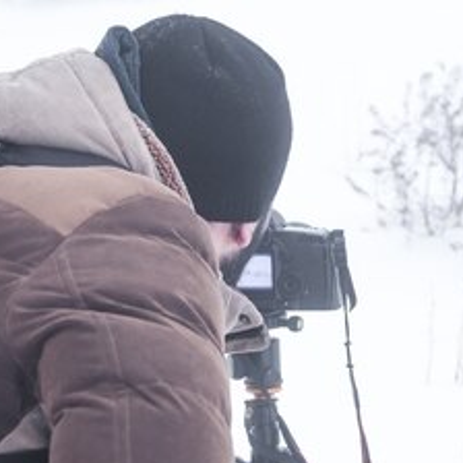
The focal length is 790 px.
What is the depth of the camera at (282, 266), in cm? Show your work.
Endpoints: (224, 269), (349, 269)
Real size ≈ 23.9 cm
Apparent size = 349 - 224 = 125 px
Distance = focal length * real size / apparent size = 790 * 23.9 / 125 = 151.0 cm
